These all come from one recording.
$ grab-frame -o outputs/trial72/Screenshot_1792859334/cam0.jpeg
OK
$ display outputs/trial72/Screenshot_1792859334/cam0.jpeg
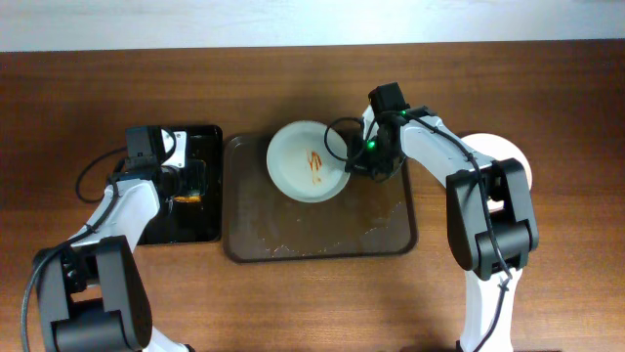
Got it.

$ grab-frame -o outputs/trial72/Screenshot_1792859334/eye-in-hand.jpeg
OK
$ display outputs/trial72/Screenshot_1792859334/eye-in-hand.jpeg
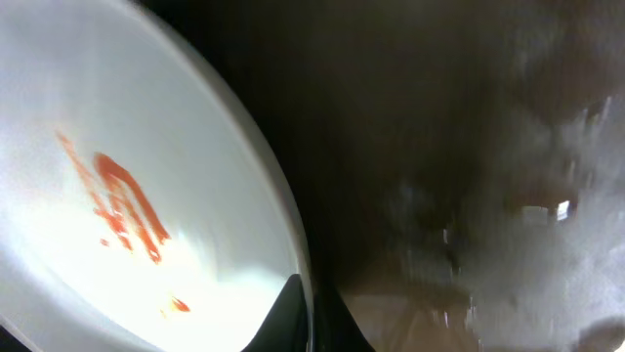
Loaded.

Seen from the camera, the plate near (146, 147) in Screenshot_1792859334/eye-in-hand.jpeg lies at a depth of 11.2 centimeters.
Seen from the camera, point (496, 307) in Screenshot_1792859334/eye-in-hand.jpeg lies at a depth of 7.6 centimeters.
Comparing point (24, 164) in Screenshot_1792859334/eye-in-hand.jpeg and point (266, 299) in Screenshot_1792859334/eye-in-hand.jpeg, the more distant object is point (24, 164) in Screenshot_1792859334/eye-in-hand.jpeg.
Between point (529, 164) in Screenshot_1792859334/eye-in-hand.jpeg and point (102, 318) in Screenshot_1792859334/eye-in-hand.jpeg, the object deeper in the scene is point (102, 318) in Screenshot_1792859334/eye-in-hand.jpeg.
